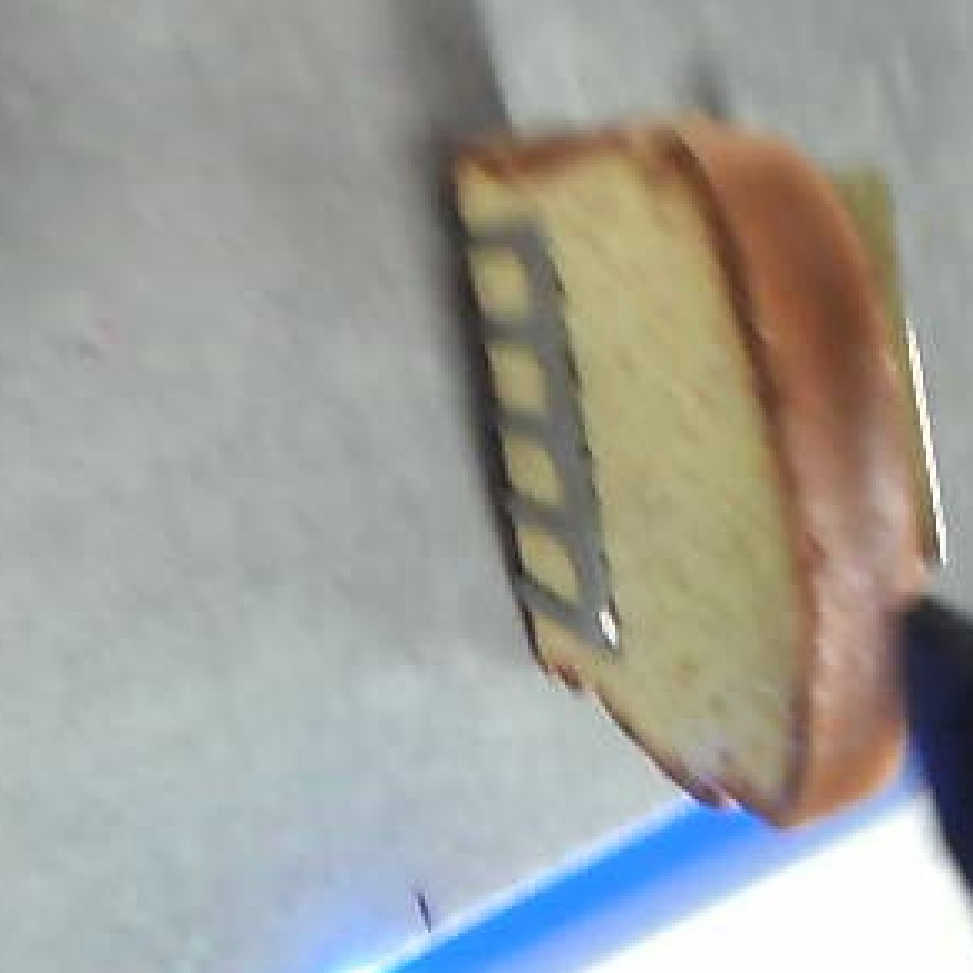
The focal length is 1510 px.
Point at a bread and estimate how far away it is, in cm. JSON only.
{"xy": [690, 463], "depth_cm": 24.0}
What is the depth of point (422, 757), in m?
0.320
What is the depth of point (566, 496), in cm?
28.9
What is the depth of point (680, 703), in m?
0.259
